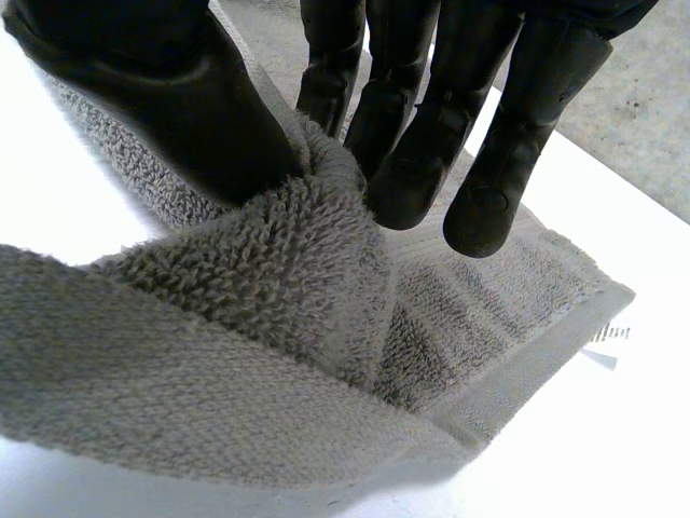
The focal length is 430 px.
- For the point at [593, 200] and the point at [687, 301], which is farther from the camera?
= point at [593, 200]
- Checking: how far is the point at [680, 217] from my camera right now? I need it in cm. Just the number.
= 53.5
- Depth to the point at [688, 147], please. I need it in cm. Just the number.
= 51.2
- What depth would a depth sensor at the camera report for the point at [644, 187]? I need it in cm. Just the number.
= 54.9
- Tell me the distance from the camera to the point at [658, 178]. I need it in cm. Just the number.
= 53.9
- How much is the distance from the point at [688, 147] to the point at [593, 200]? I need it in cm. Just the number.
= 18.0
